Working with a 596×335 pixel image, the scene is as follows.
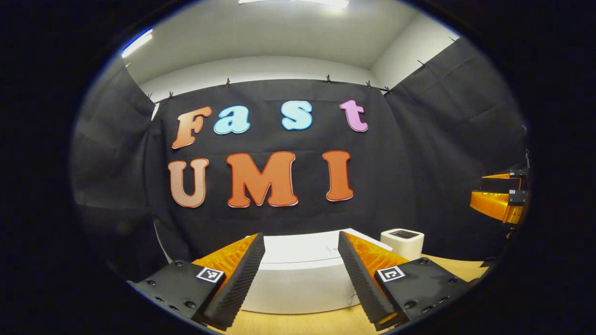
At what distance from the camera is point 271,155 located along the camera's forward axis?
0.797 m

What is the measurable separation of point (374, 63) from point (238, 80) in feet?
6.086

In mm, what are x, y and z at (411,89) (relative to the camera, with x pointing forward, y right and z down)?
(842, 920, -722)

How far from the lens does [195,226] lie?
26.42 inches

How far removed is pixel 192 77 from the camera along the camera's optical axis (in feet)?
3.905

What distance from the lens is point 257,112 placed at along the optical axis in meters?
0.861

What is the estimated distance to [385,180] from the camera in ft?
2.466

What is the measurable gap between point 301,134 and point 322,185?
337 millimetres

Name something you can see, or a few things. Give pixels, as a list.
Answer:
- white microwave (298, 277)

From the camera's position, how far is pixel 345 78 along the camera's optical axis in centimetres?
160.5

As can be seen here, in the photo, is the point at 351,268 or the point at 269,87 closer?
the point at 351,268

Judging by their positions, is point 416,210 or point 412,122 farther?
point 412,122

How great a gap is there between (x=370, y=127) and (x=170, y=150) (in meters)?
1.292

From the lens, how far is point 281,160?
31.51 inches

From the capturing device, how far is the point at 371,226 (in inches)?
27.03

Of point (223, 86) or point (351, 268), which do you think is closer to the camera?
point (351, 268)

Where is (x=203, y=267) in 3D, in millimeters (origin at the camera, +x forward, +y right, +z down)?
(69, -66, 79)

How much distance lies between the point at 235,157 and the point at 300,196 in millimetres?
411
